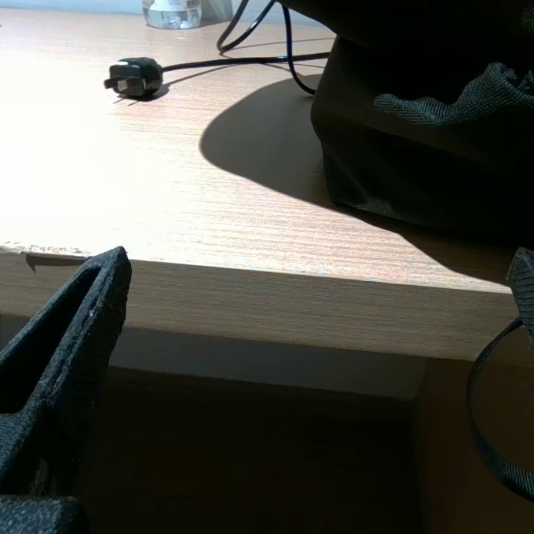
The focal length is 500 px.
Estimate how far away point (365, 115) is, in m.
0.21
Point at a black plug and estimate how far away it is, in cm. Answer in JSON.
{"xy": [134, 79], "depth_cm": 37.3}
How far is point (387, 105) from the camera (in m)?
0.20
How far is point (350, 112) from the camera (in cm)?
21.2
